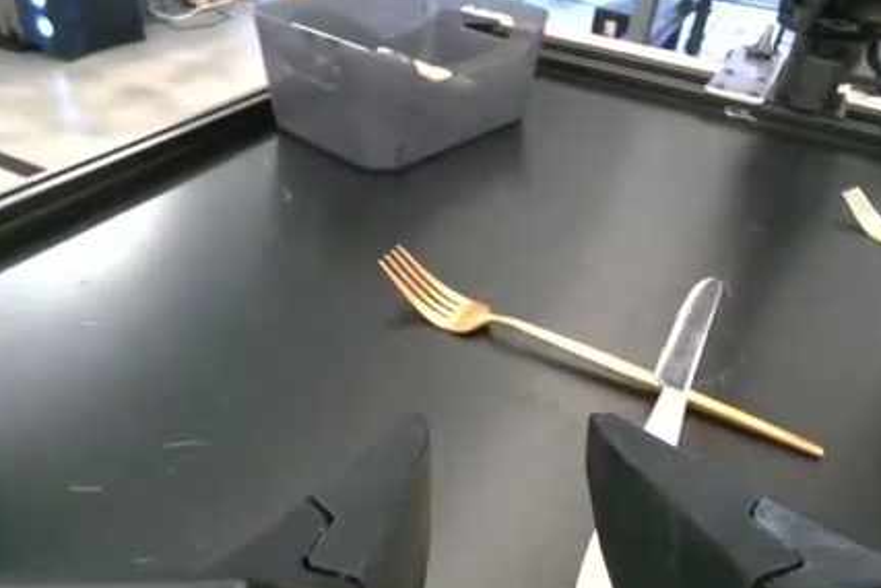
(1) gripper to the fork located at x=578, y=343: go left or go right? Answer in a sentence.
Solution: Compared with the jaws, the fork located at x=578, y=343 is off to the right.
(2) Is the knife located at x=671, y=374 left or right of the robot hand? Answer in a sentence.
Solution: Aligning the TCP with the knife located at x=671, y=374 requires a shift to the right.
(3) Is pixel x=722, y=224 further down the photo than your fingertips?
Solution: No.
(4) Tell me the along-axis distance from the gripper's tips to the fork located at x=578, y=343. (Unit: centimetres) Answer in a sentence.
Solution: The axial distance from the jaws to the fork located at x=578, y=343 is 20.4 cm.
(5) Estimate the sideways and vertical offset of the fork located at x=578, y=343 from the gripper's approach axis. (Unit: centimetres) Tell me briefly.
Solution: Go 5.1 cm right and 6.1 cm down.
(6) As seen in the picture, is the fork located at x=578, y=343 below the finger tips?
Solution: No.
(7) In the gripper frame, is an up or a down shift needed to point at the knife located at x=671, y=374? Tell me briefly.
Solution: It's down in the gripper's frame.
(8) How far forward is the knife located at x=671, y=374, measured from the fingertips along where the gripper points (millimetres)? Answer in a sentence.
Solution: To be level with the knife located at x=671, y=374, the gripper must still advance 190 mm.
